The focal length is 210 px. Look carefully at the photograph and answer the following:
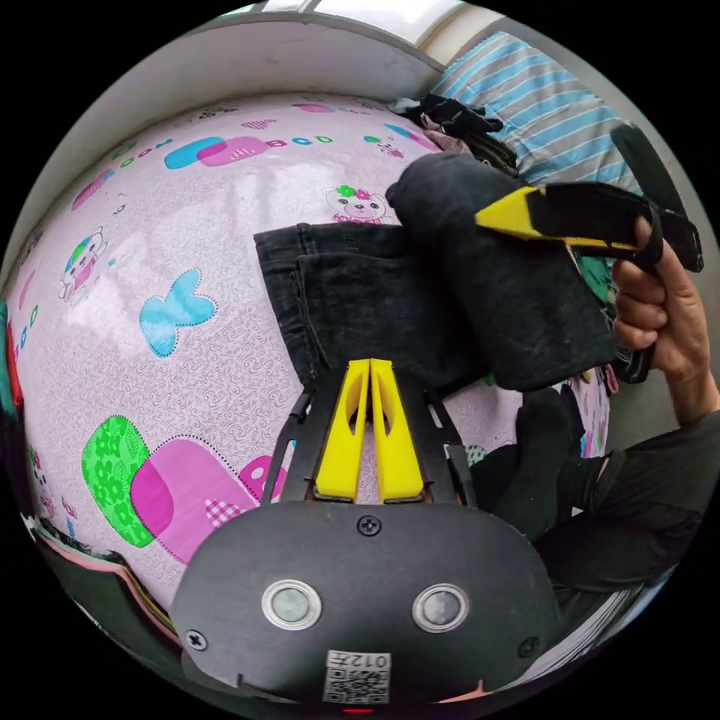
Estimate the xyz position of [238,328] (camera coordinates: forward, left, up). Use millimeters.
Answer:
(201, 132, 40)

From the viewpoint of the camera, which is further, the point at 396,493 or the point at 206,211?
the point at 206,211

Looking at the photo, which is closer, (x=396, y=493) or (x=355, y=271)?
(x=396, y=493)

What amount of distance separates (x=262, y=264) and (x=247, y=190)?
0.617ft

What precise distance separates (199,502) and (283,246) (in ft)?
0.95

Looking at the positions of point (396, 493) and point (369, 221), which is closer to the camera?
point (396, 493)

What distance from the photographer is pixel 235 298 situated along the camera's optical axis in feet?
0.67

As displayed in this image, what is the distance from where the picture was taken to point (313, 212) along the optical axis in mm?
267

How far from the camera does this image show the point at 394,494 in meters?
0.06

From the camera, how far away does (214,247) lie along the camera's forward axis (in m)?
0.21

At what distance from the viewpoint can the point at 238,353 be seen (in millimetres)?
195

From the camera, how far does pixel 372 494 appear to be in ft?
0.69

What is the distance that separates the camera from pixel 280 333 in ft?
0.70

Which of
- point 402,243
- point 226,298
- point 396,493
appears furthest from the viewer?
point 402,243

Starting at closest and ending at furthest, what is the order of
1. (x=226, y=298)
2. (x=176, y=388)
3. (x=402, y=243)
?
(x=176, y=388), (x=226, y=298), (x=402, y=243)

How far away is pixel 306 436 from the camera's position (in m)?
0.08

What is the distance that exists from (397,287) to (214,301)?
21.3 cm

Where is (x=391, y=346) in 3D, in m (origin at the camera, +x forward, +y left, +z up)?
(0.227, -0.030, 0.020)

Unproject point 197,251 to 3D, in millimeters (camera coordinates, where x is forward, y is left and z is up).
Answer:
(197, 211, 145)

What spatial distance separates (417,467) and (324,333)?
0.528 feet

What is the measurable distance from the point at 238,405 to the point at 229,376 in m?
0.03

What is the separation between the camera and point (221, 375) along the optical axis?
0.608ft
